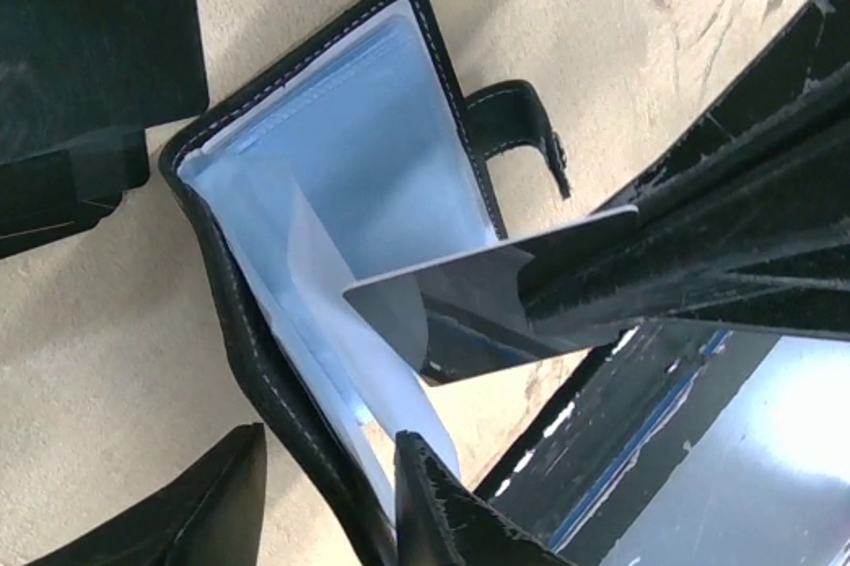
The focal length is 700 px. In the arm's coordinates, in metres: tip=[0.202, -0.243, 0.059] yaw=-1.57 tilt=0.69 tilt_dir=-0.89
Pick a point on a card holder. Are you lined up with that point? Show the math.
Card holder: pixel (328, 176)
Spot straight below the gripper: (328, 442)
Gap right in the picture ≈ 0.027 m
Gap up in the picture ≈ 0.045 m
Picture right, in the arm's axes = (cos(yaw), sin(yaw)) = (cos(-1.57), sin(-1.57)) = (0.001, -1.000)
Picture up, in the arm's axes = (-sin(yaw), cos(yaw)) = (1.000, 0.001)
Move = gap right * picture right + gap up * picture up = 0.027 * (0.001, -1.000) + 0.045 * (1.000, 0.001) = (0.045, -0.027) m
Goal = tip + move = (0.202, -0.243) + (0.045, -0.027) = (0.247, -0.270) m
Distance to move = sqrt(0.045^2 + (-0.027)^2) = 0.052 m
Lined up (within 0.02 m)? 0.052 >= 0.02, so no
